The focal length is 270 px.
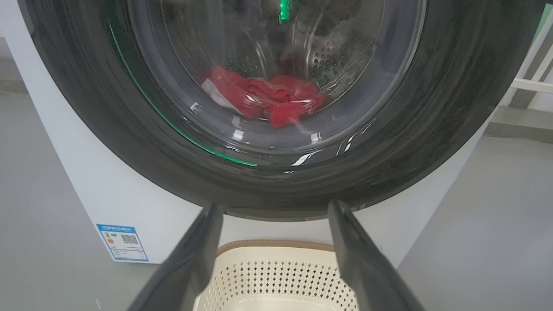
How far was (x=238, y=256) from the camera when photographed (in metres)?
0.471

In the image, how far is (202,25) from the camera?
0.342 meters

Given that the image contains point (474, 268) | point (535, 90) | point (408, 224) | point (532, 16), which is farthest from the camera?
point (535, 90)

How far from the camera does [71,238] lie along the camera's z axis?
0.551 metres

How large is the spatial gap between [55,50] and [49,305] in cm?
44.4

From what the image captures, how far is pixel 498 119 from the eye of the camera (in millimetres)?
1292

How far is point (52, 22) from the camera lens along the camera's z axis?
0.250 metres

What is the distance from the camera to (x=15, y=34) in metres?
0.298

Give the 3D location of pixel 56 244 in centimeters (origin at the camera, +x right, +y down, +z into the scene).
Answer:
(-45.6, 18.4, 53.4)

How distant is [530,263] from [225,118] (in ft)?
3.002

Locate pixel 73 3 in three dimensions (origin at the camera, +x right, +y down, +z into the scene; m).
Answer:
(-0.183, -0.137, 0.249)

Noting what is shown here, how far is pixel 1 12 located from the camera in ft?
0.945

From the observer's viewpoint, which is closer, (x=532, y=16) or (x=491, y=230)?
(x=532, y=16)

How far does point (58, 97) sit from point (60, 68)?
0.085m

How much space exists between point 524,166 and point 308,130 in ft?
4.248

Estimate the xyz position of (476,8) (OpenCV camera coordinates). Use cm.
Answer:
(19.6, -14.4, 26.2)

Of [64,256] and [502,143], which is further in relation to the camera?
[502,143]

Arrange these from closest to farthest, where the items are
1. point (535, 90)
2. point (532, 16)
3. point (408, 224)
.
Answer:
1. point (532, 16)
2. point (408, 224)
3. point (535, 90)

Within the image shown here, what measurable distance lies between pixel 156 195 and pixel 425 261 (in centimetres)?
64.3

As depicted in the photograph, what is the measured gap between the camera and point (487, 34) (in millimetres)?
266

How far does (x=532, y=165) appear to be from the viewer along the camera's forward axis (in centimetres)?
114.3

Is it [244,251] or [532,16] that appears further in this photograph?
[244,251]

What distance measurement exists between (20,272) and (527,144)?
1.969 metres
